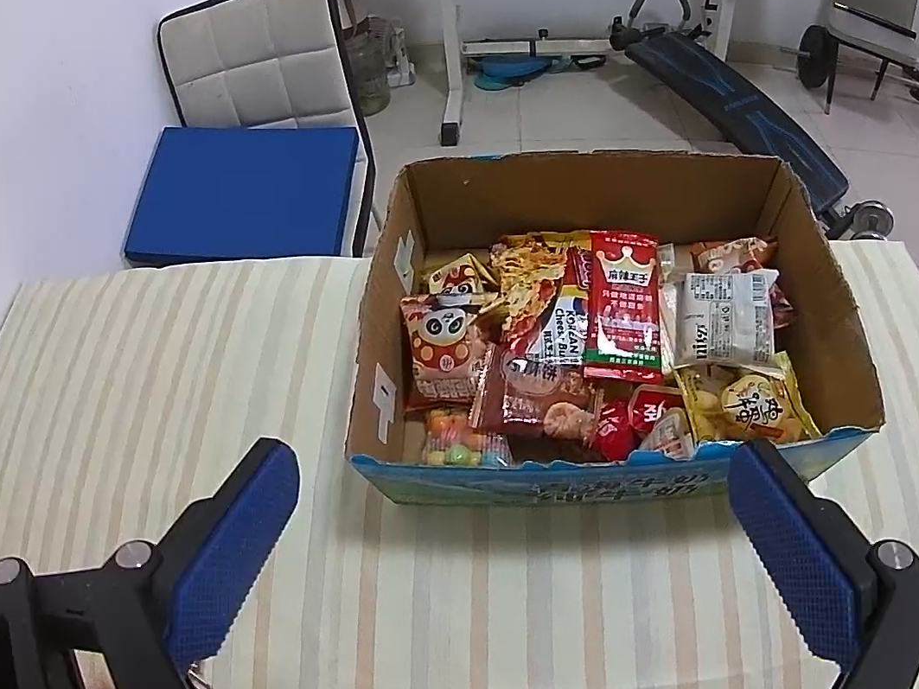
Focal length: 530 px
Which side of the frame, right or left, is free of the white packet near (724, 319)?
left
If every pixel's y is replaced by the image height minus y, which side of the white packet near (724, 319) does the panda packet near (443, 358) land on, left or right?
left
If every pixel's y were replaced by height minus y, which side would the blue cushion near (248, 207) land on, right or left?
left
